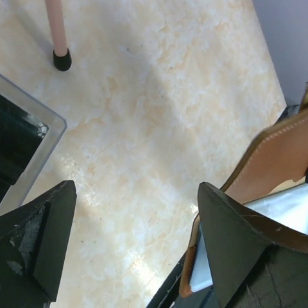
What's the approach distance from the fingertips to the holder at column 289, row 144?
~1.0 centimeters
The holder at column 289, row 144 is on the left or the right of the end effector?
right
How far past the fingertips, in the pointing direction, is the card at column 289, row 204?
~1.0 centimeters
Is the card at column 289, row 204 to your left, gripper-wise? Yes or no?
no
